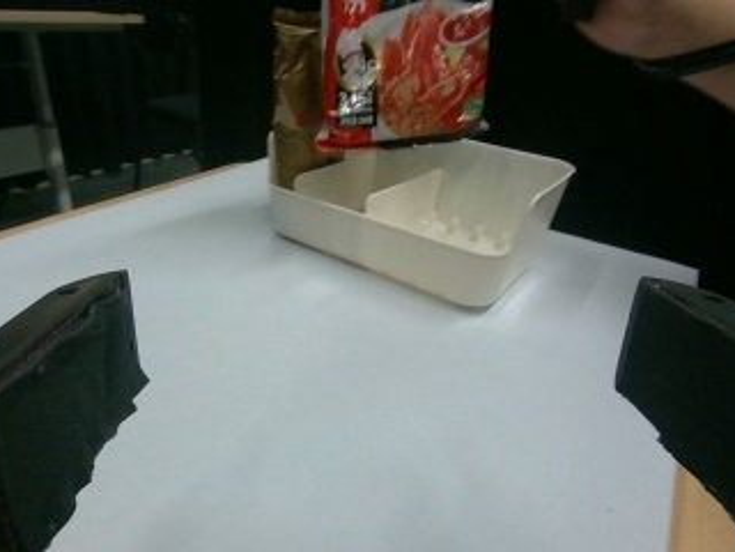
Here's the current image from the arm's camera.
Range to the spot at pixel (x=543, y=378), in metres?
approximately 0.321 metres

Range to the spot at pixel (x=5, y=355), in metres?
approximately 0.059 metres

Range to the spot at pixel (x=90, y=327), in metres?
approximately 0.072 metres

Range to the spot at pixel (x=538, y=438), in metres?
approximately 0.276 metres

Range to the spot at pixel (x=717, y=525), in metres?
approximately 0.240 metres

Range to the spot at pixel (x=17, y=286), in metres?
approximately 0.343 metres

